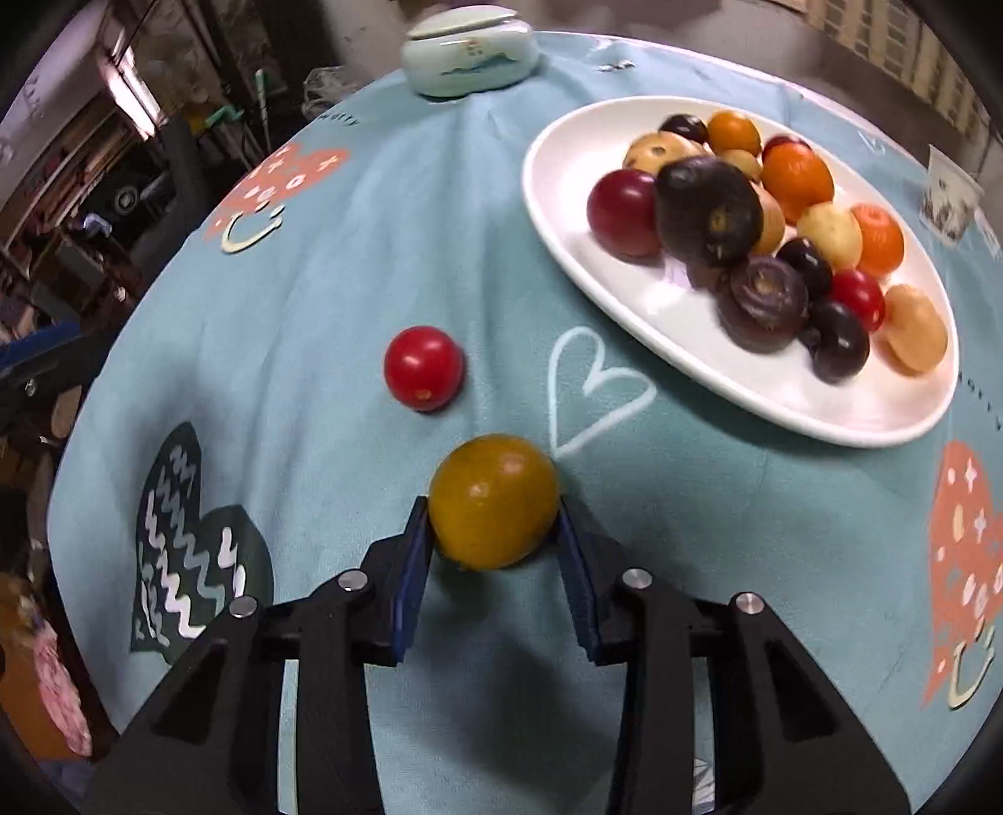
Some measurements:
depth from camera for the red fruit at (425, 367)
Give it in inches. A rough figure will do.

Roughly 5 in.

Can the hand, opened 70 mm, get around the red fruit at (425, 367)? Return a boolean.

True

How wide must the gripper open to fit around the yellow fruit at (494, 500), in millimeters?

Roughly 38 mm.

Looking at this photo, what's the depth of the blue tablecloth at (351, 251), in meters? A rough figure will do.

Roughly 0.19 m.

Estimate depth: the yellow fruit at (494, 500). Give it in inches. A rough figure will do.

Roughly 4 in.

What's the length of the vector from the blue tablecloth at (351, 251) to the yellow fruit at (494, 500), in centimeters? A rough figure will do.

Roughly 16 cm.

